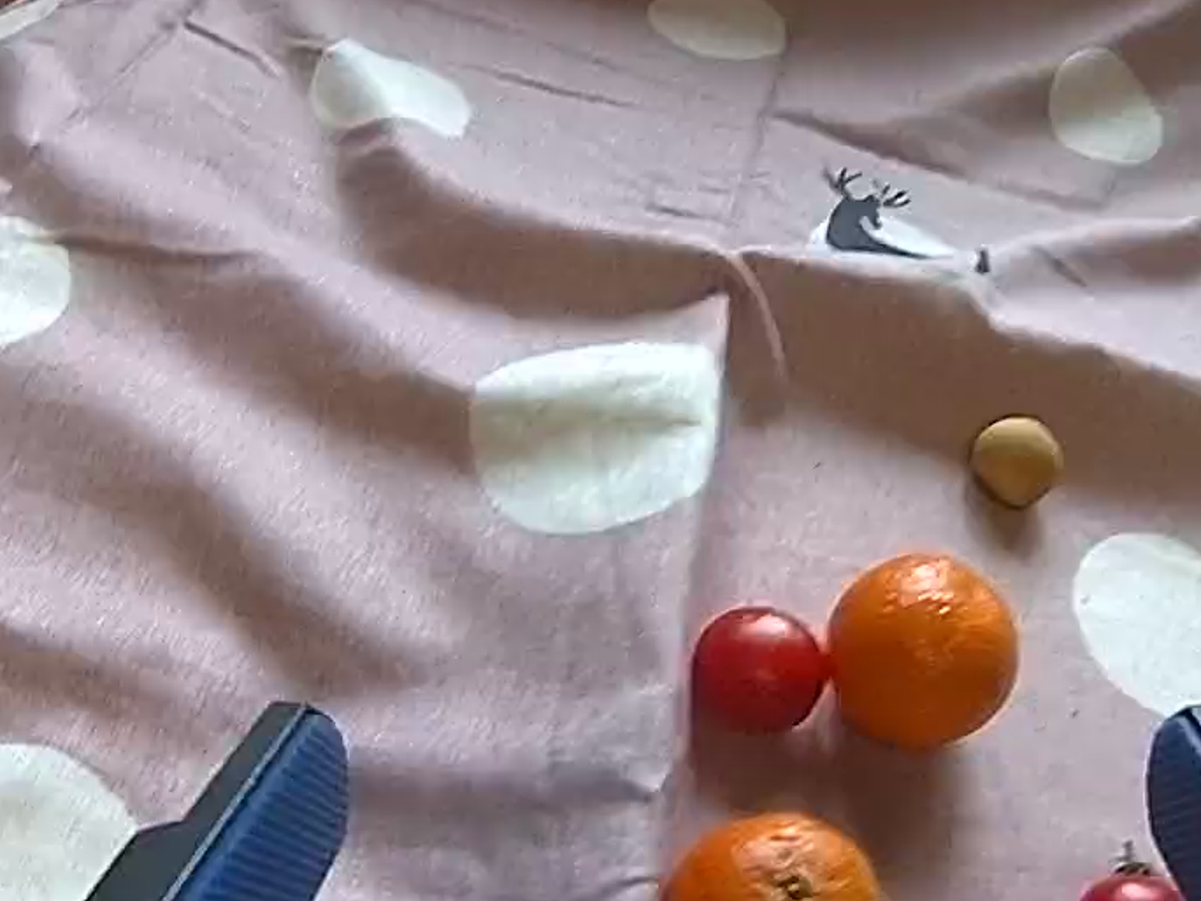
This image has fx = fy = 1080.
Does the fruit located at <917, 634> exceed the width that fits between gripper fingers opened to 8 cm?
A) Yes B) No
B) No
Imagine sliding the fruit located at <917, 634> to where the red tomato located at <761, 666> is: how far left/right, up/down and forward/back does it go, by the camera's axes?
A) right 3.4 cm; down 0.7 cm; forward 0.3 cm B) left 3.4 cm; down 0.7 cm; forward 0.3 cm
B) left 3.4 cm; down 0.7 cm; forward 0.3 cm
